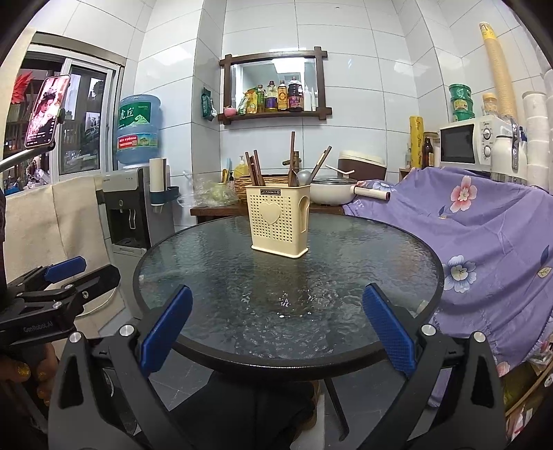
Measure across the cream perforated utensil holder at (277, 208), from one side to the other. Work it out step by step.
True span ≈ 13.8 cm
Opposite edges: (249, 219), (307, 221)
Apparent span = √((307 - 249)² + (221 - 219)²) = 58 px
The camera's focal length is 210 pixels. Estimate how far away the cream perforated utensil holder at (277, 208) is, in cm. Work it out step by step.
Depth = focal length · true span / apparent span = 210 · 13.8 / 58 = 50.0 cm
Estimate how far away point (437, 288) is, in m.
0.29
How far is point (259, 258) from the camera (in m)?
0.48
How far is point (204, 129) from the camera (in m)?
1.20
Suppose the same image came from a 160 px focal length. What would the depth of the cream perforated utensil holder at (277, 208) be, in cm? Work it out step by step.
Depth = focal length · true span / apparent span = 160 · 13.8 / 58 = 38.1 cm
